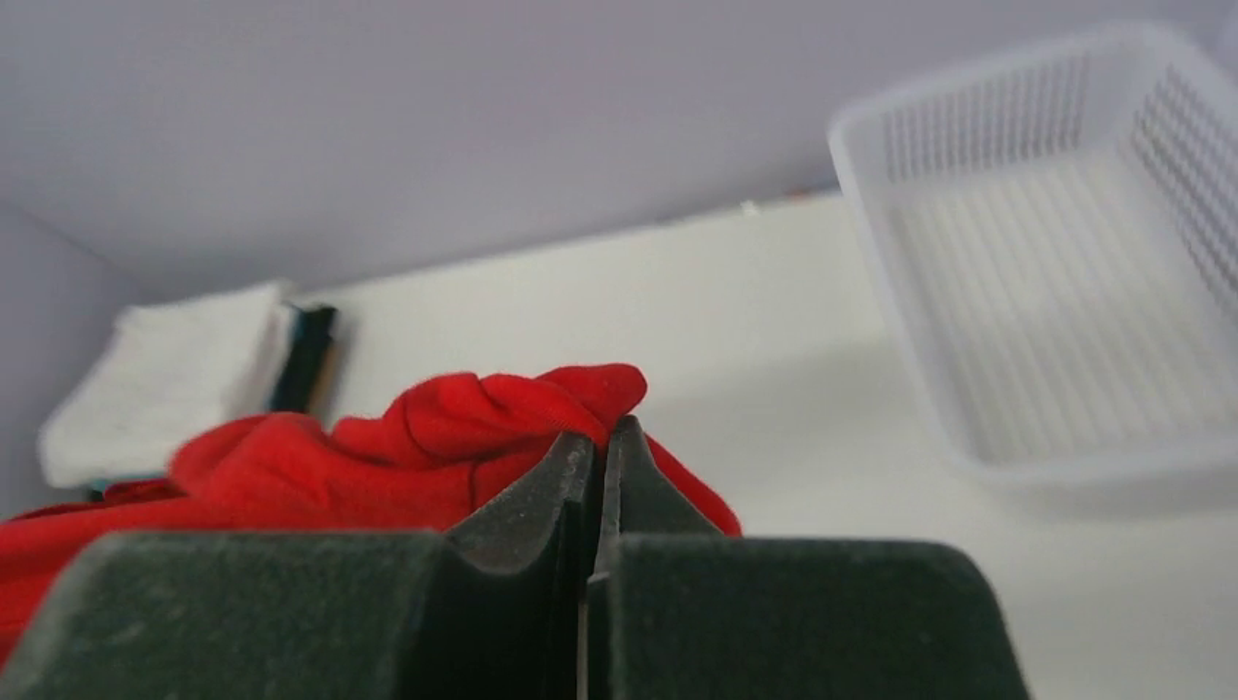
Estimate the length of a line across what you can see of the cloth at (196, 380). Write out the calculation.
Actual size ≈ 25.9 cm
Opposite edges: (62, 404), (282, 365)
Size in pixels = √((282 - 62)² + (404 - 365)²) = 223 px
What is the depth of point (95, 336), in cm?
79.3
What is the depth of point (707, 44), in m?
0.520
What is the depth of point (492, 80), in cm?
55.5
